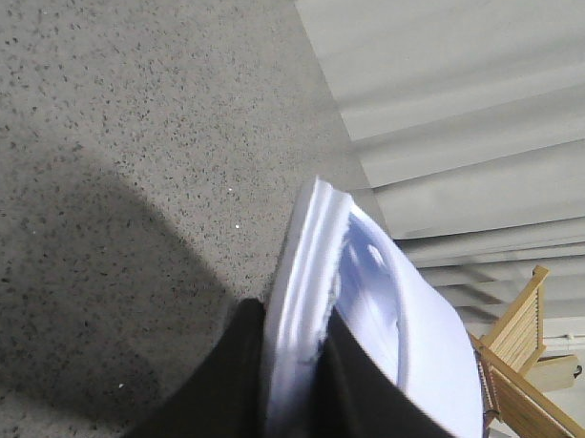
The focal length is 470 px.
**Question:** How far is the point at (171, 139) from me, looking through this camera in cm? Roughly is fine. Answer in JSON.
**Answer:** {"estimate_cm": 28}

**Question:** How far is the point at (491, 263) from me, looking through this camera in cm? Roughly is fine. Answer in JSON.
**Answer:** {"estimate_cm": 107}

**Question:** How far is the point at (61, 58) from me, looking through this camera in cm? Roughly is fine. Answer in JSON.
**Answer:** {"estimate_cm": 21}

**Question:** How far is the point at (466, 343) from me, looking through this camera in cm? Roughly is fine. Answer in JSON.
**Answer:** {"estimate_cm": 17}

**Question:** How far is the point at (359, 367) from me, looking through this camera in cm? Roughly is fine. Answer in JSON.
**Answer:** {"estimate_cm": 8}

**Question:** How far is the point at (22, 303) from me, looking through this camera in cm? Roughly is fine. Answer in JSON.
**Answer:** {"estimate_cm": 18}

**Question:** How far into the scene is the point at (91, 299), counting from the camera in cm? Roughly is fine. Answer in JSON.
**Answer:** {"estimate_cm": 21}

**Question:** Estimate how far the point at (171, 139) lies from the point at (359, 367) in the physical scene. In cm, please. Roughly is fine. Answer in JSON.
**Answer:** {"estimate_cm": 23}

